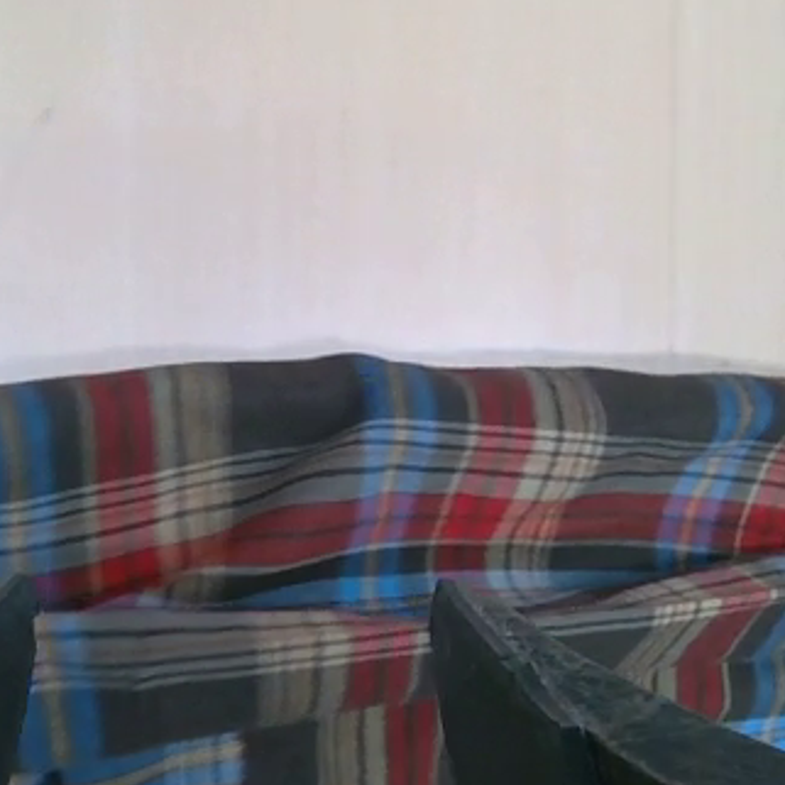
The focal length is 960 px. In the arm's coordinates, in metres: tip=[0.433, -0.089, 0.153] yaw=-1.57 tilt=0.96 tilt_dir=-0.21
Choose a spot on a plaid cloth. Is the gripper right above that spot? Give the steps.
Plaid cloth: at (238, 534)
Spot straight below the gripper: (120, 570)
Gap right in the picture ~ 0.031 m
Gap up in the picture ~ 0.010 m
Picture right, in the arm's axes = (cos(yaw), sin(yaw)) = (cos(-1.57), sin(-1.57)) = (0.001, -1.000)
Picture up, in the arm's axes = (-sin(yaw), cos(yaw)) = (1.000, 0.001)
Move = gap right * picture right + gap up * picture up = 0.031 * (0.001, -1.000) + 0.010 * (1.000, 0.001) = (0.010, -0.031) m
New position = tip + move = (0.433, -0.089) + (0.010, -0.031) = (0.443, -0.120) m
Distance to move = sqrt(0.010**2 + (-0.031)**2) = 0.033 m
Lined up (within 0.02 m)? 0.033 >= 0.02, so no
